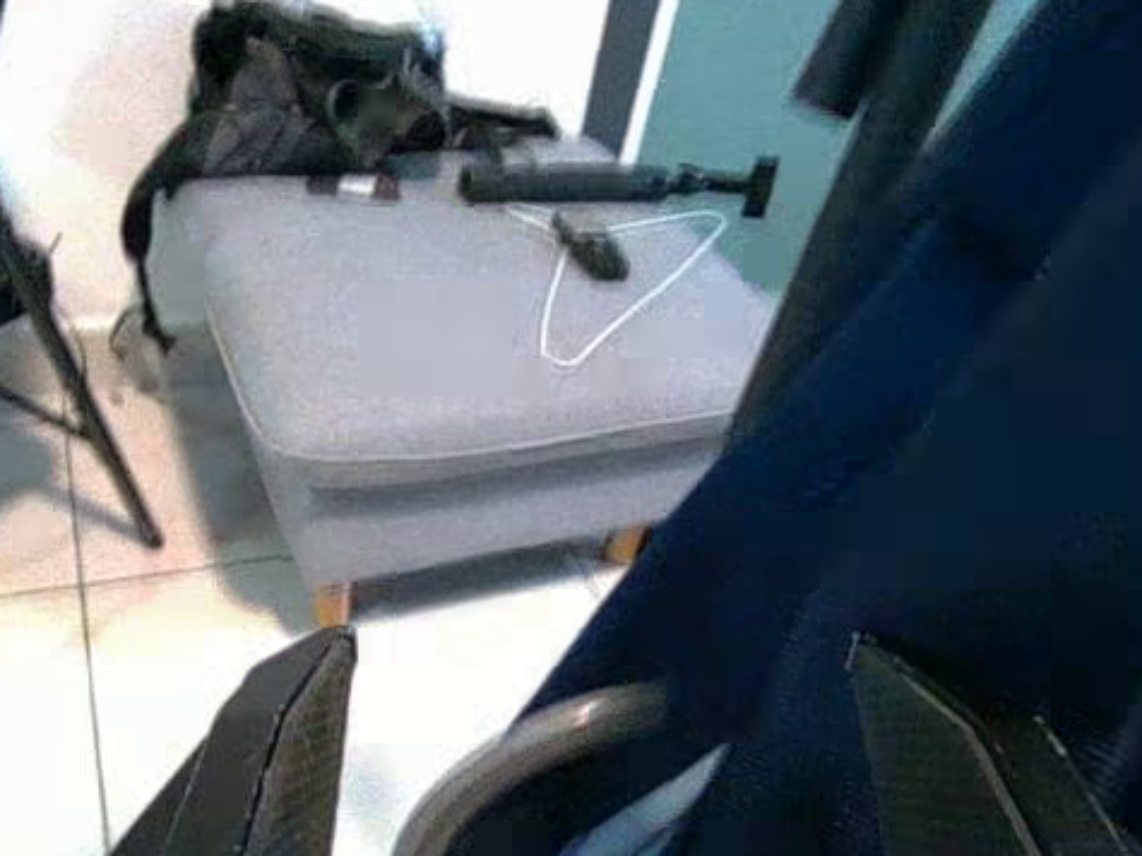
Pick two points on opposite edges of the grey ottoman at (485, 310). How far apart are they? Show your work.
True size ≈ 39.8 cm
Opposite edges: (440, 161), (557, 543)
Size in the image = √((557 − 440)² + (543 − 161)²) = 400 px
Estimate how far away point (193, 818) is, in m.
0.07
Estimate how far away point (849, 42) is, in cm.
22.3
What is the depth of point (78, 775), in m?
0.82
